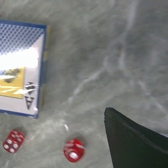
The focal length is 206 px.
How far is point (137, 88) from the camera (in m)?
0.207
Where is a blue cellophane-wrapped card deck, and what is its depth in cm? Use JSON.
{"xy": [11, 67], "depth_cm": 19.4}
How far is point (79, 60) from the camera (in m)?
0.206
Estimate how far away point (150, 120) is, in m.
0.214
